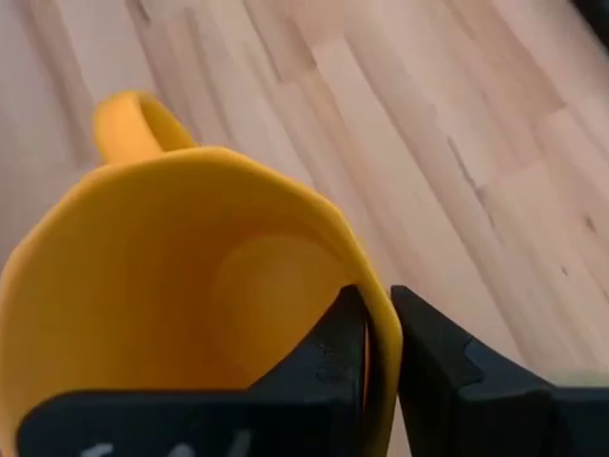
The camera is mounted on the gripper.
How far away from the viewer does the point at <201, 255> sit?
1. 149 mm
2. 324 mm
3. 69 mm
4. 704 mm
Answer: 1. 149 mm
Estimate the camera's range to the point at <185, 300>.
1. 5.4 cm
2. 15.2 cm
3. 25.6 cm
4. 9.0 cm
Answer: 2. 15.2 cm
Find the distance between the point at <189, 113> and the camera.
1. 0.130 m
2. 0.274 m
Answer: 2. 0.274 m
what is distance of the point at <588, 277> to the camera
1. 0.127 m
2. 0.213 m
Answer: 2. 0.213 m
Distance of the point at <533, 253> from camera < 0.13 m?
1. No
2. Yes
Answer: 1. No
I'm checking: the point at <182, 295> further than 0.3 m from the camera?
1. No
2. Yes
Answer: 1. No
